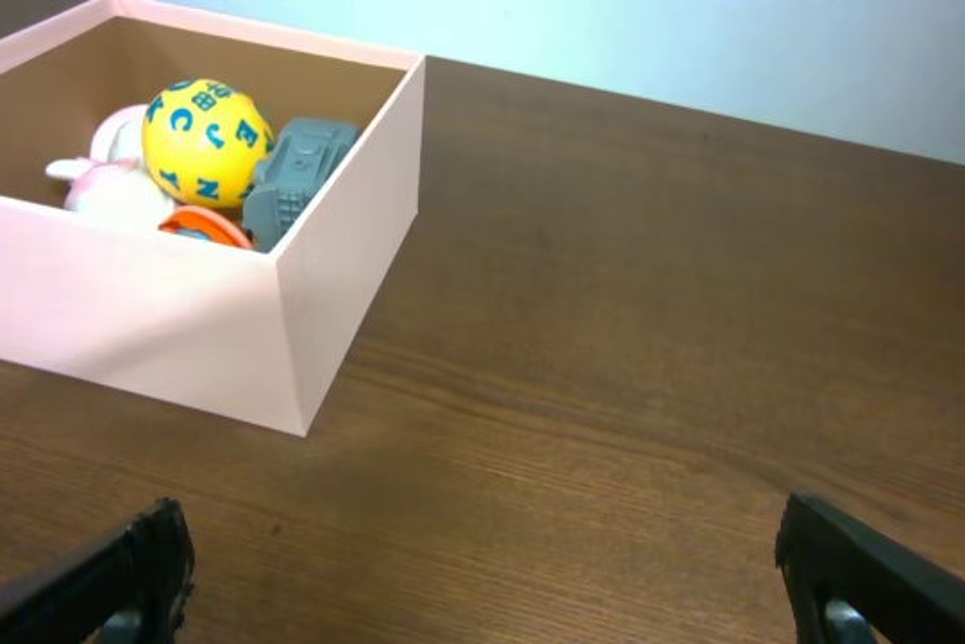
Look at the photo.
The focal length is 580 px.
The yellow ball at 208,133 is positioned to the gripper's left.
The approach-axis offset between the TCP and the yellow ball at 208,133 is 22.3 centimeters.
In the wrist camera image, pointing straight at the yellow ball at 208,133 requires the gripper to move up.
